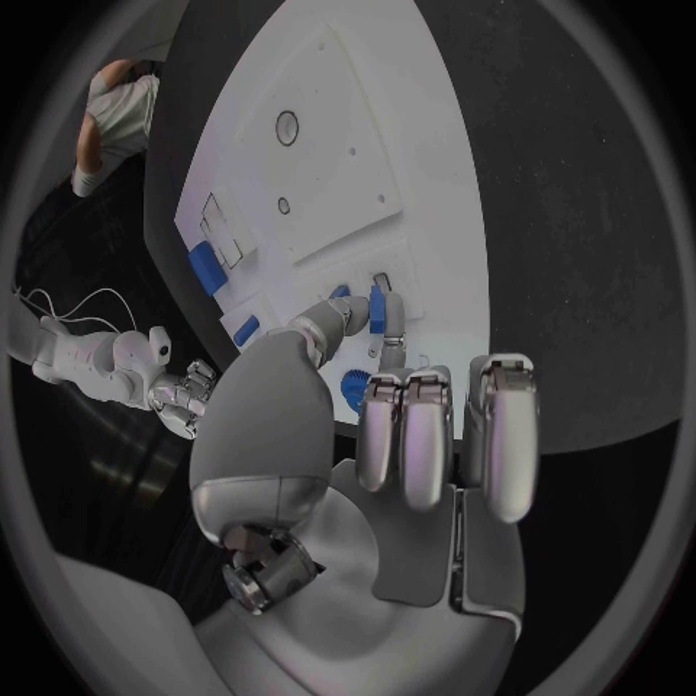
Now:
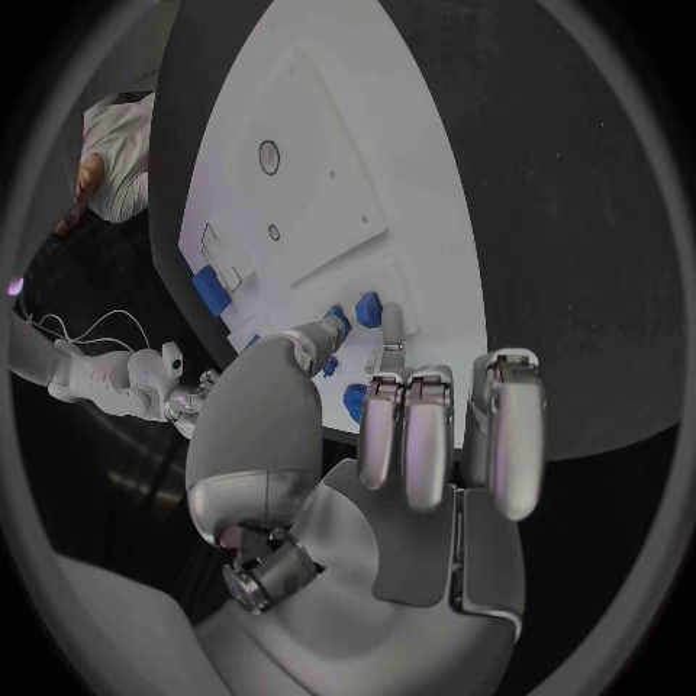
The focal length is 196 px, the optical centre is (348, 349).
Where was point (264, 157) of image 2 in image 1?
[281, 128]
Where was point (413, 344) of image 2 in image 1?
[418, 329]
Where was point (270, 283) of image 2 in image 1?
[272, 260]
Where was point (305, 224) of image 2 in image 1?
[318, 198]
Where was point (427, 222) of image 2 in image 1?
[441, 208]
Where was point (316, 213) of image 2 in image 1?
[332, 188]
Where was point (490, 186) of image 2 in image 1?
[502, 182]
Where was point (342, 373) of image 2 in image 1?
[342, 358]
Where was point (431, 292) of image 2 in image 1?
[440, 277]
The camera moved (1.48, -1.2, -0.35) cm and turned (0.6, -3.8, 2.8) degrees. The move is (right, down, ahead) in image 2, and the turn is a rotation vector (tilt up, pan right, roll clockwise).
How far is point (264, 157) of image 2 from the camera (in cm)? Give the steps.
Match in image 1: (281, 128)
Lens distortion: too large to triangulate
Estimated depth ≈ 11.4 cm
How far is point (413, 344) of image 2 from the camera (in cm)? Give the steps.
Match in image 1: (418, 329)
Lens distortion: small
Corrected for the turn = (418, 329) rotated by (-0.6, 3.8, -2.8) degrees = (432, 327)
Disparity in x = 432 - 413 = 19 px
Pixels from centre = 432 - 348 = 84 px
Depth = (focal length · move right - pixels from centre · move ahead) / disparity = (196 · 1.48 - 84 · (-0.35)) / 19 = (290.08 - (-29.4)) / 19 = 319.48 / 19 = 16.8 cm
